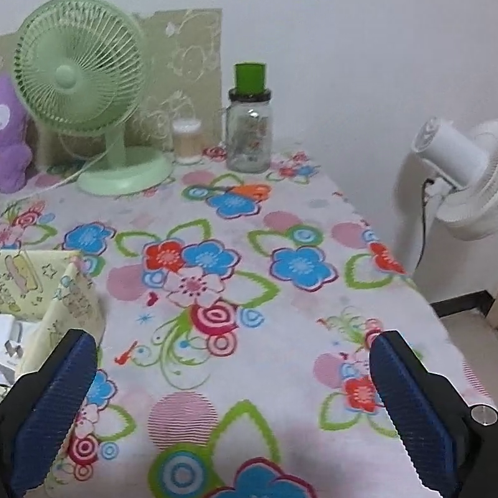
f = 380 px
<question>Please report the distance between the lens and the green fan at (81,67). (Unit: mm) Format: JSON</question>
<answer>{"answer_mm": 449}</answer>
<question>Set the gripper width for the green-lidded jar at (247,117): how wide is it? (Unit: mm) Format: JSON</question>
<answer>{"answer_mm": 75}</answer>
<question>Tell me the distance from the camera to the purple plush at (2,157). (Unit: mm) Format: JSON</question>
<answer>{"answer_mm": 593}</answer>
